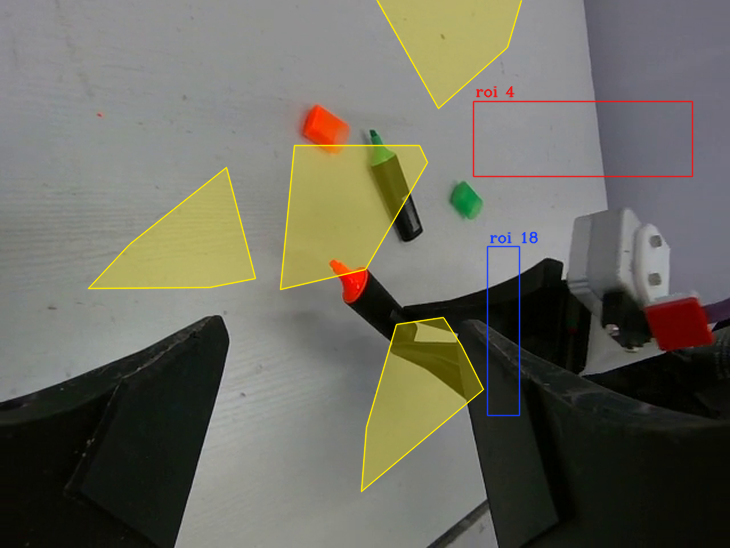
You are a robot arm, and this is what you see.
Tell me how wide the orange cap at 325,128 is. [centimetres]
Roughly 3.8 cm.
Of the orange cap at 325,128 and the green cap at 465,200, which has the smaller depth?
The orange cap.
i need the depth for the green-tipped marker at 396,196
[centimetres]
Roughly 38.1 cm.
